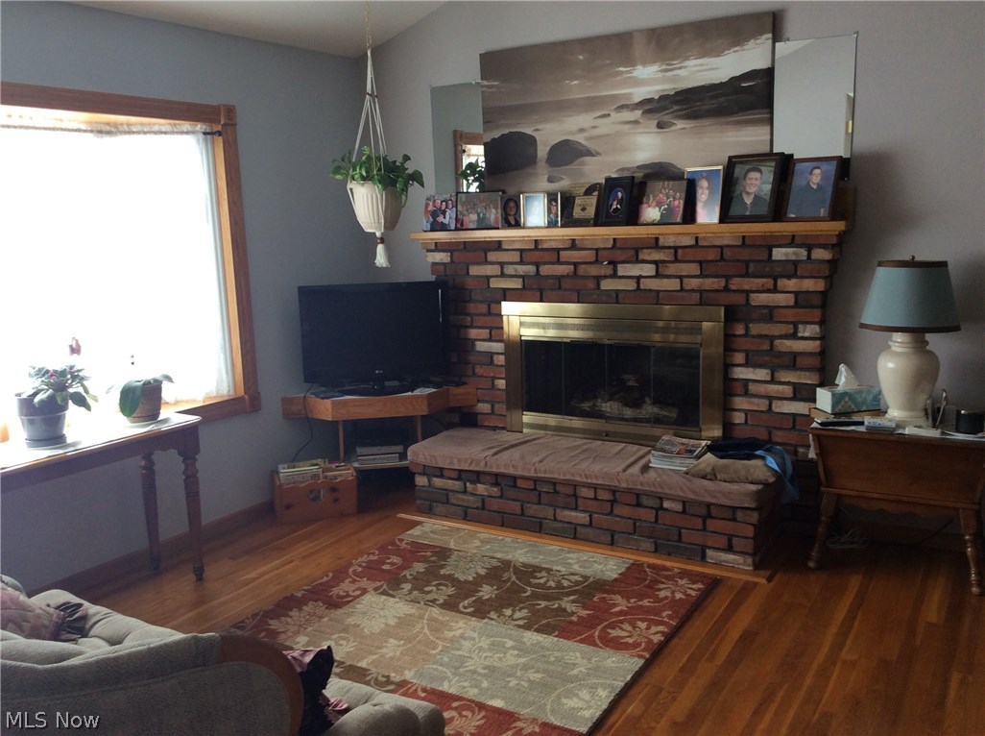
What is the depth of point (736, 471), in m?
4.002
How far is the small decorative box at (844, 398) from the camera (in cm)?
398.6
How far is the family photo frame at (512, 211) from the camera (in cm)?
473.2
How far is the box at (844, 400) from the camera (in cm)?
398.6
